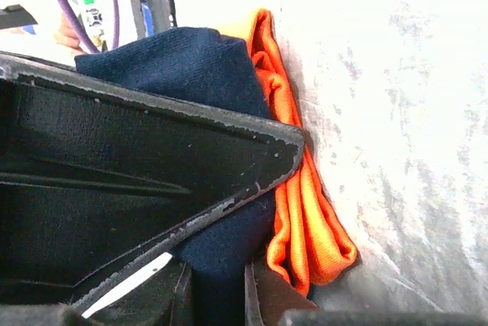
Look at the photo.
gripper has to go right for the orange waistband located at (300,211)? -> yes
